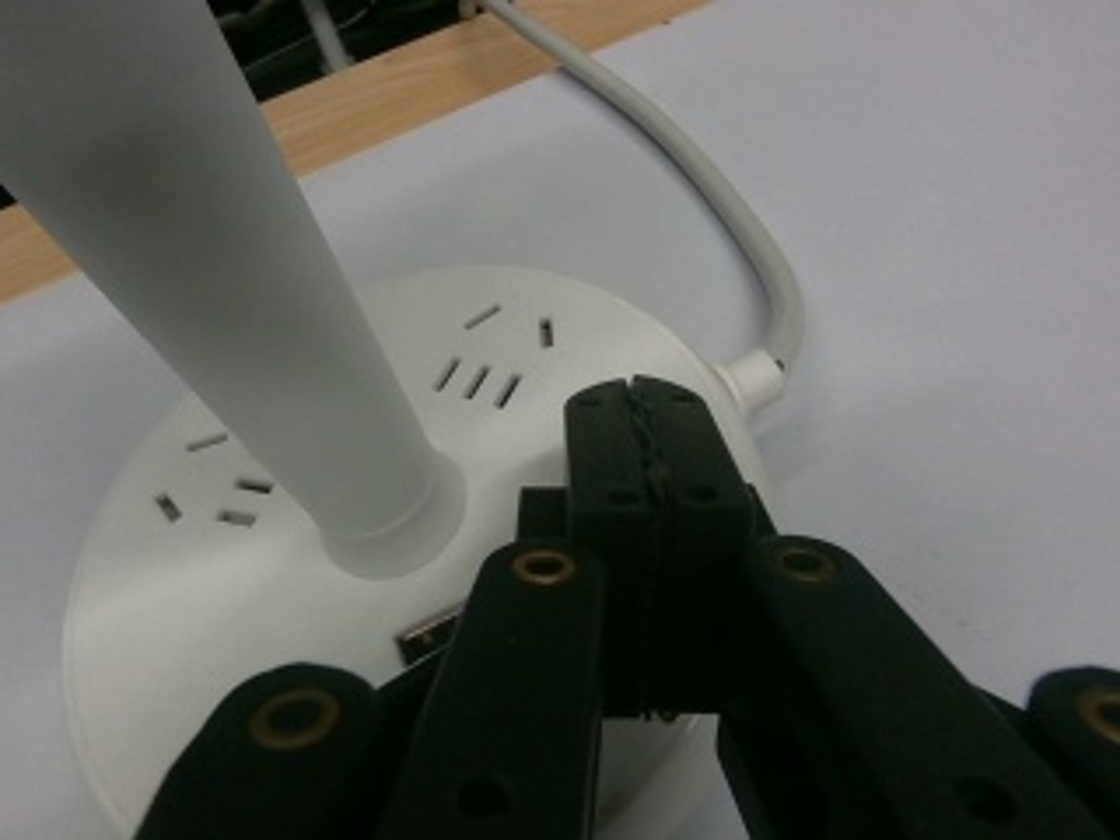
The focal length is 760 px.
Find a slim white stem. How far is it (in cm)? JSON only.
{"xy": [190, 264], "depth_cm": 7.1}
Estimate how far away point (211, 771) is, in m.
0.052
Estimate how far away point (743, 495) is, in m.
0.080
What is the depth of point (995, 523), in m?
0.137
